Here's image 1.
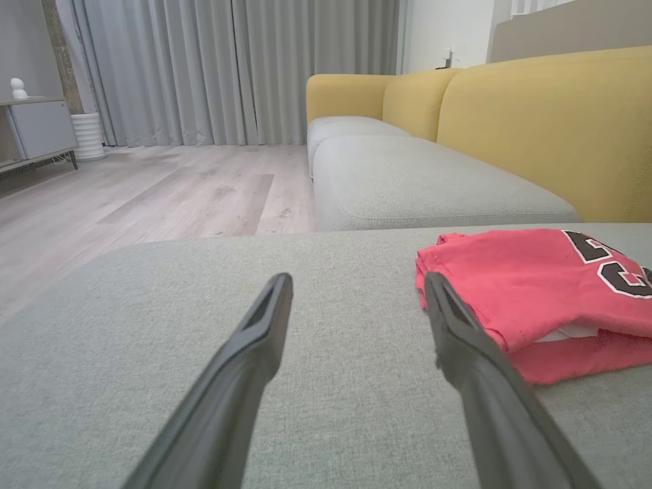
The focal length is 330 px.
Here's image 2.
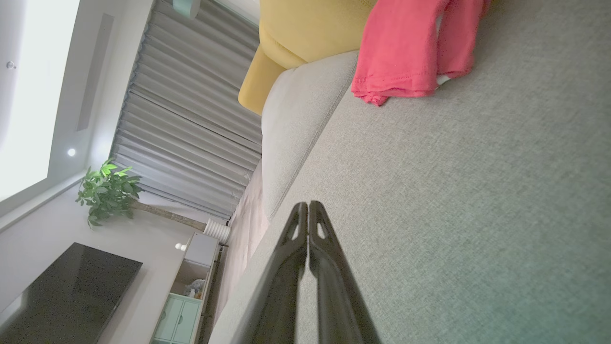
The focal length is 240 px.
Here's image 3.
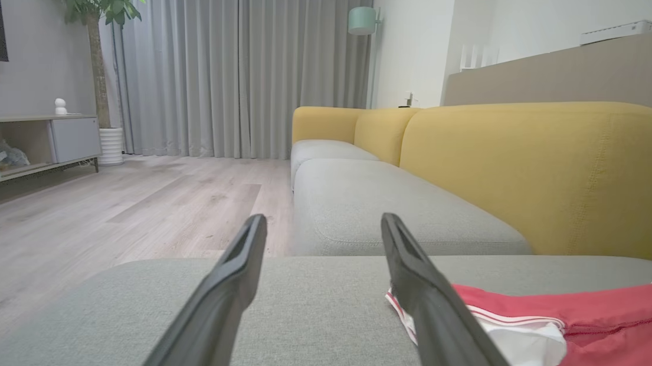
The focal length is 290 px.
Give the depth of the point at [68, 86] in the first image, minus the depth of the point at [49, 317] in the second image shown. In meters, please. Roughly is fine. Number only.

1.0

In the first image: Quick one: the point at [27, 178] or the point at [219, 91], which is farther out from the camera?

point at [219, 91]

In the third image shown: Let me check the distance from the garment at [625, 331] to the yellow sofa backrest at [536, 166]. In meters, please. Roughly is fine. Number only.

0.6

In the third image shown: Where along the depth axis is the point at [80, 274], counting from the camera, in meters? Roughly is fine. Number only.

1.0

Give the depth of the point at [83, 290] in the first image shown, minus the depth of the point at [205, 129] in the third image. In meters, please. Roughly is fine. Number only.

-3.1

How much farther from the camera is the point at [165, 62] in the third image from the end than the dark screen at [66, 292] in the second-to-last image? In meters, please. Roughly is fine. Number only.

1.4

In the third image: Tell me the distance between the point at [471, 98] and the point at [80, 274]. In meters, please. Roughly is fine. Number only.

1.9

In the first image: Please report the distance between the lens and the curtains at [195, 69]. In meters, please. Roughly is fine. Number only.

3.3

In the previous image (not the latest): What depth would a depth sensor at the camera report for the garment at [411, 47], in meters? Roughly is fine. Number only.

0.2

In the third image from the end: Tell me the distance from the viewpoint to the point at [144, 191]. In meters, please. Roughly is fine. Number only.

2.0

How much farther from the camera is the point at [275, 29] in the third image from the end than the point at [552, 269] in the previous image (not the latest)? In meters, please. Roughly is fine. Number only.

3.1

